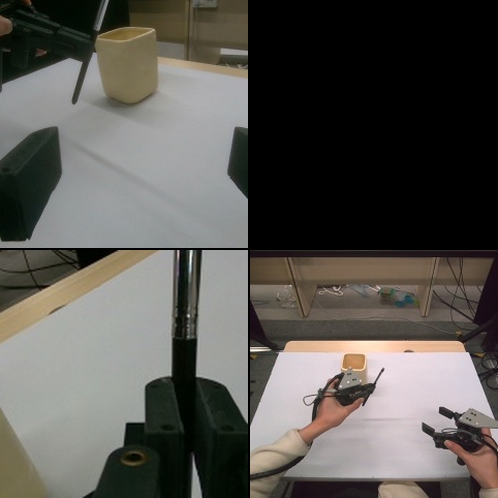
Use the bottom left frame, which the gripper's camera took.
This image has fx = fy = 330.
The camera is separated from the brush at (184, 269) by 0.081 m.
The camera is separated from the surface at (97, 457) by 0.246 m.
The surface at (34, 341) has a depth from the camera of 0.372 m.
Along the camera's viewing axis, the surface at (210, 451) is 0.075 m out.
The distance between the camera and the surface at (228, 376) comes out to 0.293 m.
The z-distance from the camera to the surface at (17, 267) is 2.000 m.
